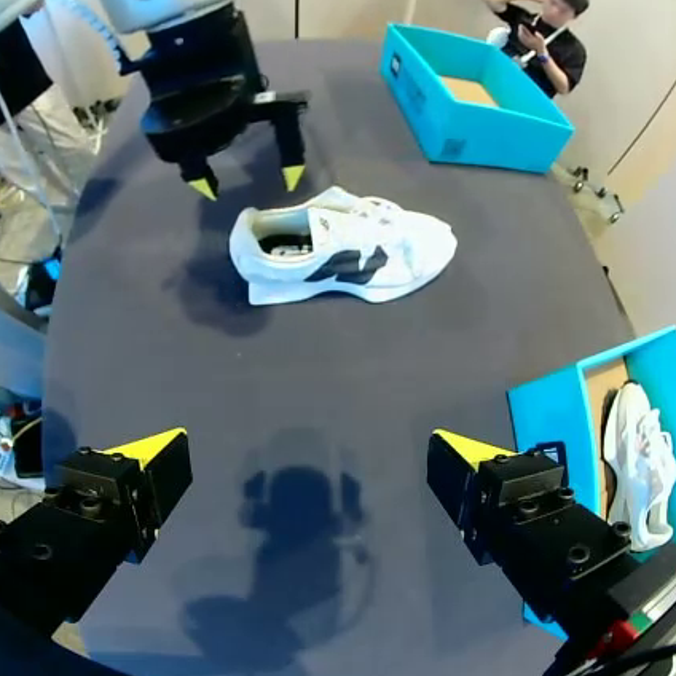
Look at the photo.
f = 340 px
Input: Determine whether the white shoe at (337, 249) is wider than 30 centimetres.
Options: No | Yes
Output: No
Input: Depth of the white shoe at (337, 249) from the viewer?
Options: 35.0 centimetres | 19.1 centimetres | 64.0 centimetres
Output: 35.0 centimetres
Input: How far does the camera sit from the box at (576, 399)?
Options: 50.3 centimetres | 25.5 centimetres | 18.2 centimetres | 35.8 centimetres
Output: 25.5 centimetres
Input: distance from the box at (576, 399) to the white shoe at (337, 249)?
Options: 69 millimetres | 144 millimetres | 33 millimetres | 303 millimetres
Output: 303 millimetres
